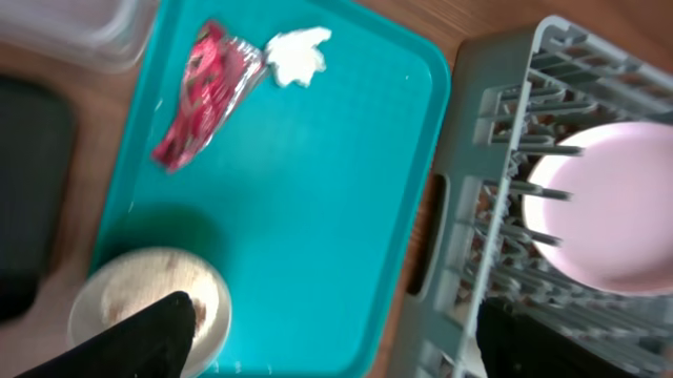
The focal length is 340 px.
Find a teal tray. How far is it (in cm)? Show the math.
Pixel: (288, 204)
Opposite edges: (121, 145), (411, 225)
Span in pixels = √((411 - 121)² + (225 - 145)²) = 301 px
Real span ≈ 30.3 cm
Distance from the camera = focal length · real span / span in pixels = 340 · 30.3 / 301 = 34.2 cm
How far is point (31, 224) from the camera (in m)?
0.279
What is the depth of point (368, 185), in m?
0.390
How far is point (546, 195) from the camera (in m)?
0.398
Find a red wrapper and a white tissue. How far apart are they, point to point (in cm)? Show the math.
Red wrapper: pixel (225, 63), depth ≈ 30.1 cm
White tissue: pixel (296, 59), depth ≈ 31.6 cm
Gap in the image plane ≈ 6.1 cm
Depth gap = 31.6 - 30.1 = 1.5 cm
Distance = √(gap in the image plane² + depth gap²) = √(6.1² + 1.5²) = 6.3 cm
